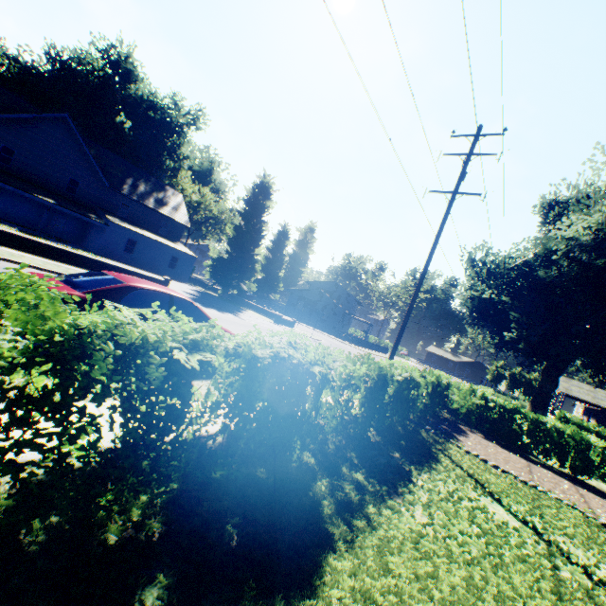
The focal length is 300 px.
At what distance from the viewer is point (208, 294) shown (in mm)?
32500

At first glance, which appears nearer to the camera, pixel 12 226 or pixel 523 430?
pixel 523 430

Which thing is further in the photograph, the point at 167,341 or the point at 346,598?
the point at 346,598

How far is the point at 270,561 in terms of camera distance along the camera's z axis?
2855mm

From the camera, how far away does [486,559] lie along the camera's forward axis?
4.23 meters

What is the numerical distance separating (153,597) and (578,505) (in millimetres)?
11693

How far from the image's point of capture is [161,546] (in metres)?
2.53

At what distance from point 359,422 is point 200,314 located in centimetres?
438

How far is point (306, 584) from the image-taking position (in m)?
2.71

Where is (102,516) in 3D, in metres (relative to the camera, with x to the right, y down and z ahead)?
(-1.73, 1.84, 2.62)

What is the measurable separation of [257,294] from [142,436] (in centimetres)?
5294

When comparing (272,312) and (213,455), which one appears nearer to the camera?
(213,455)

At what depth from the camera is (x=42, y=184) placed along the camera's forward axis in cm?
2862

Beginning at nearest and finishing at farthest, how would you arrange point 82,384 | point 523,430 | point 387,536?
point 82,384 → point 387,536 → point 523,430

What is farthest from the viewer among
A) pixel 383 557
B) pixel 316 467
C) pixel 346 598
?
pixel 316 467

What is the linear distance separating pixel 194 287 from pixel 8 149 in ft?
64.7

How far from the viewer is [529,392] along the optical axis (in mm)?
56344

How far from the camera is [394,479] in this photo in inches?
221

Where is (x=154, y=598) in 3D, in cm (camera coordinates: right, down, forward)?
(-108, 216, 222)

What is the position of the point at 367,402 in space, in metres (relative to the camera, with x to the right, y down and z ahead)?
(1.45, 2.23, 6.75)

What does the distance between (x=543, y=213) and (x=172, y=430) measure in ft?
114

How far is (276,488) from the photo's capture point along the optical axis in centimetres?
399

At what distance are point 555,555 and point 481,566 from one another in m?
2.29
